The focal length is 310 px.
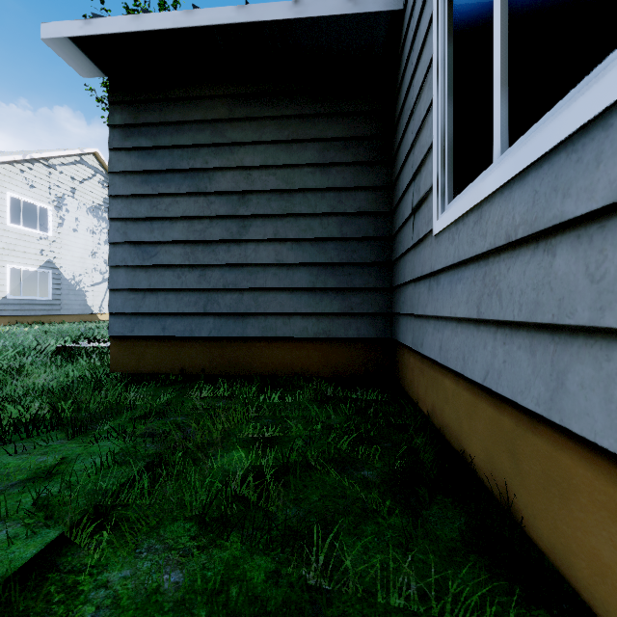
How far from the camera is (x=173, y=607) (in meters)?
0.78

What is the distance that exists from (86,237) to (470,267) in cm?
2035

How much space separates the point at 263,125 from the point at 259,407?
275cm

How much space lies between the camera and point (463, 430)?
4.64 feet

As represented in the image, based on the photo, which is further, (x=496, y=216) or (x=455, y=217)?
(x=455, y=217)

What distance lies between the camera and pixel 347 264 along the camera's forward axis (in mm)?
3088

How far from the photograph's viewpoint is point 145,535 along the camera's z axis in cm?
102

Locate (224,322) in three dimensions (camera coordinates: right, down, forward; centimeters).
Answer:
(-87, 14, 319)

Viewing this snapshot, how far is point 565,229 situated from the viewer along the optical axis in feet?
2.52

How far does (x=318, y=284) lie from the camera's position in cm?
310

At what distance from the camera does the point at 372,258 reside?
3053mm

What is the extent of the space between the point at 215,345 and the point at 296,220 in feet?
5.06

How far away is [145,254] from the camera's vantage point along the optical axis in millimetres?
3268

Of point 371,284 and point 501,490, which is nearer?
point 501,490

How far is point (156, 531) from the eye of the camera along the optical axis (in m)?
1.04

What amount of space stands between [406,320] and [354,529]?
67.1 inches

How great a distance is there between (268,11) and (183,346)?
10.4 feet

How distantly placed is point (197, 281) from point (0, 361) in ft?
9.69

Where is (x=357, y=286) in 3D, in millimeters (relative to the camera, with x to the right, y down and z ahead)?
(484, -215, 3064)

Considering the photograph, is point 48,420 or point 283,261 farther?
point 283,261

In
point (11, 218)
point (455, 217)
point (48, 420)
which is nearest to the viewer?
point (455, 217)

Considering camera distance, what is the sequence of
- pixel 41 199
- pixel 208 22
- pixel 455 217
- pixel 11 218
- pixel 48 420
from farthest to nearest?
pixel 41 199 > pixel 11 218 > pixel 208 22 > pixel 48 420 > pixel 455 217

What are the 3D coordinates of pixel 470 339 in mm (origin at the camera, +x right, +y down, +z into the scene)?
(681, 131, 1293)
